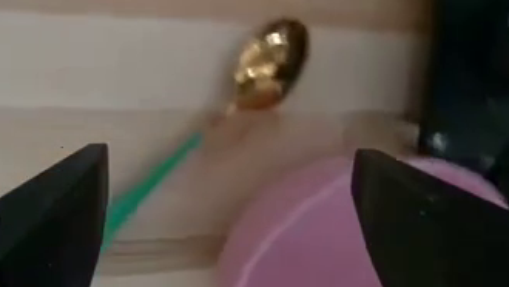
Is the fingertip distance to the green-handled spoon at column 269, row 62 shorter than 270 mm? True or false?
true

